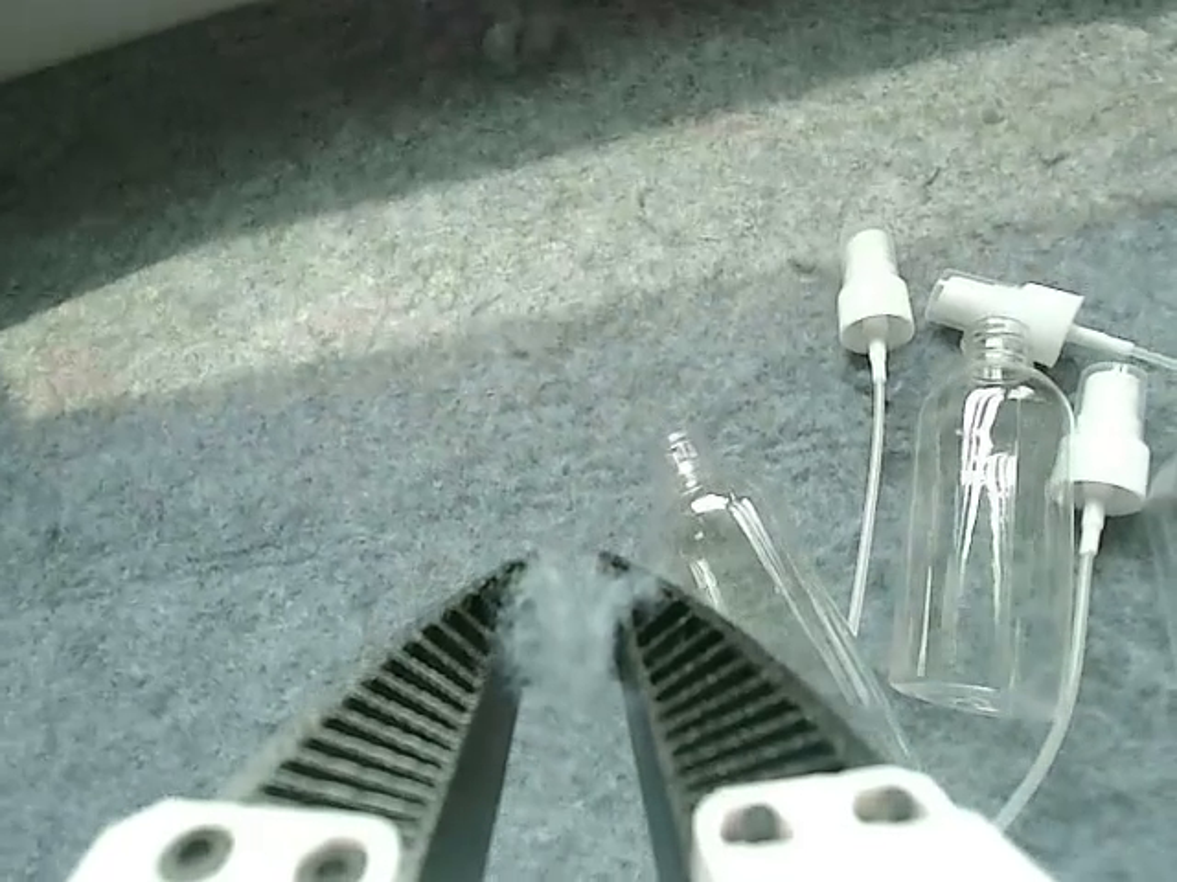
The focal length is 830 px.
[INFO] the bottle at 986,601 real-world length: 4 inches
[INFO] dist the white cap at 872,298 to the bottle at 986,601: 4 inches
